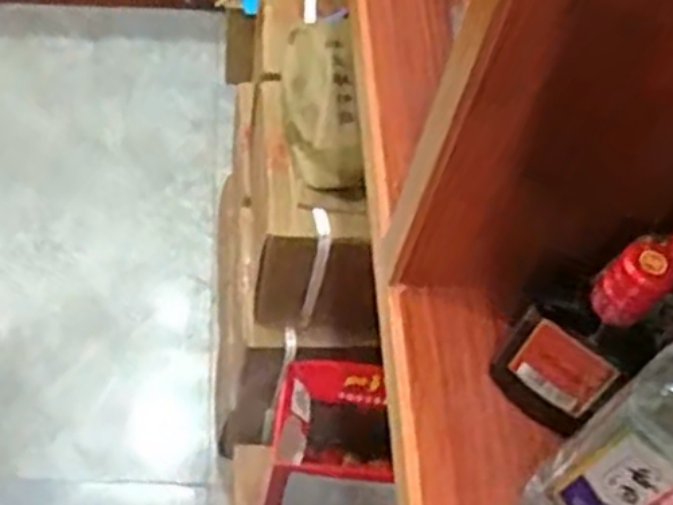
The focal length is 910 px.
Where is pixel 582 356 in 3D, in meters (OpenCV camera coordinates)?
(0.126, 0.054, 0.494)

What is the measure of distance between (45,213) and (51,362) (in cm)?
32.1

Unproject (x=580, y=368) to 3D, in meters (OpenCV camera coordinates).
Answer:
(0.126, 0.061, 0.500)

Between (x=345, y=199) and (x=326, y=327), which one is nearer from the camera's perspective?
(x=345, y=199)

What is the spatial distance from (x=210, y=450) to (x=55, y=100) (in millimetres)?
863

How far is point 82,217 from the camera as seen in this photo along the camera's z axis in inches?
71.42

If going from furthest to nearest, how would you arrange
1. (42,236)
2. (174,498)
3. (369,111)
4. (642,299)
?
(42,236)
(174,498)
(369,111)
(642,299)

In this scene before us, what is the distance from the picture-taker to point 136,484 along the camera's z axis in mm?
1593

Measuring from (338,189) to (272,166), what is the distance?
95mm

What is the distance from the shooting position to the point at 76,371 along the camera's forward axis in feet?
5.50

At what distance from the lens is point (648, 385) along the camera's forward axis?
40.4cm

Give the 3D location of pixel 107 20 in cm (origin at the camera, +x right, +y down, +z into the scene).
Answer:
(-53.8, -54.1, 206.7)

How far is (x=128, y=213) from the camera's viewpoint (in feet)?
5.99

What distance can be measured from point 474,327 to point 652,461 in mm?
185

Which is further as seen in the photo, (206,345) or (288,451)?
(206,345)

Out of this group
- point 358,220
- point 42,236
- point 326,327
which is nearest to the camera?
point 358,220

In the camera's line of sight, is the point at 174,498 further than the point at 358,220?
Yes

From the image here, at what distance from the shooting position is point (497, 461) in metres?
0.54

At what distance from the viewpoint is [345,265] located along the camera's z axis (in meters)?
1.06

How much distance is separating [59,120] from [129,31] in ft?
0.95

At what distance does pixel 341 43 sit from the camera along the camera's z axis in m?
0.99

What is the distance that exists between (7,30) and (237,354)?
41.79 inches

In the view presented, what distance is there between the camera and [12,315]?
67.44 inches
